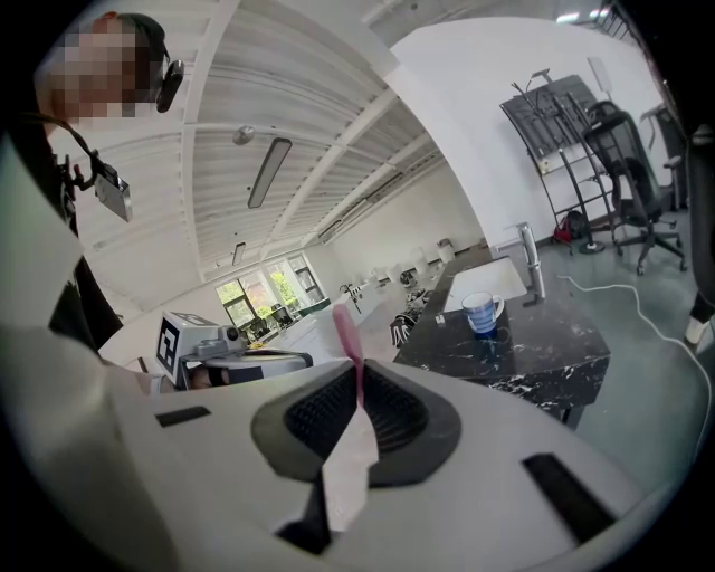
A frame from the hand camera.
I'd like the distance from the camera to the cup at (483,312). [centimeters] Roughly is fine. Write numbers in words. Thirty-four centimetres
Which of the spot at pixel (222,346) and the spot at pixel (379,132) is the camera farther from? The spot at pixel (379,132)
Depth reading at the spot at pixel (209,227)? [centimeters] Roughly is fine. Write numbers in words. Two hundred twenty-three centimetres
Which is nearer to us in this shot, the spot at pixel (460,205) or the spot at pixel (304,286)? The spot at pixel (460,205)
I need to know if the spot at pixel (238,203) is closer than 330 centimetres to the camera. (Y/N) Y
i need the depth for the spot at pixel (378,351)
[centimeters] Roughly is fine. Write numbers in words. Two hundred thirteen centimetres
